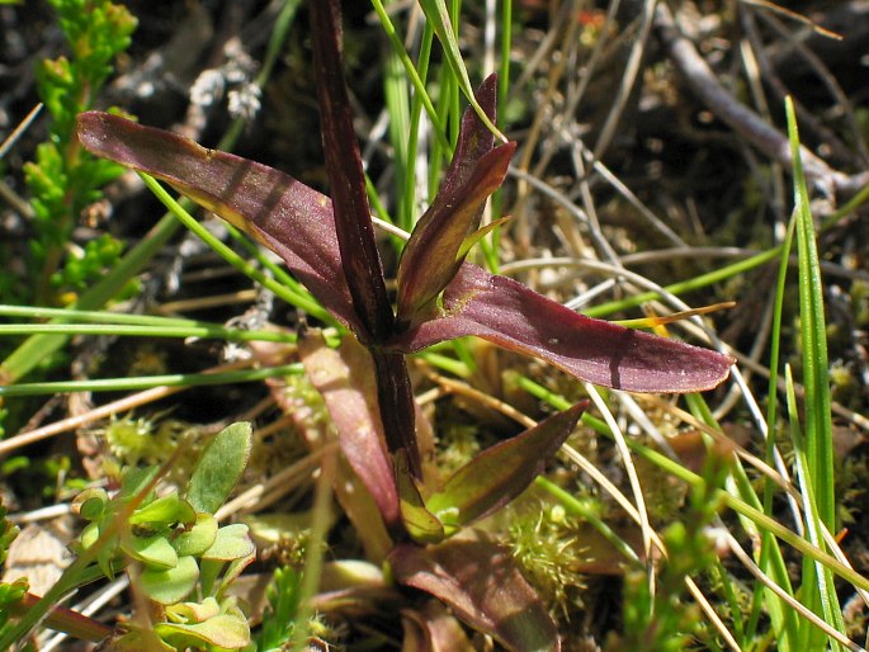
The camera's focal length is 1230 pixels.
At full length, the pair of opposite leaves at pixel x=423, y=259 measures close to 0.050 m.
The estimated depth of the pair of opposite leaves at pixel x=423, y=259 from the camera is 0.086 m.
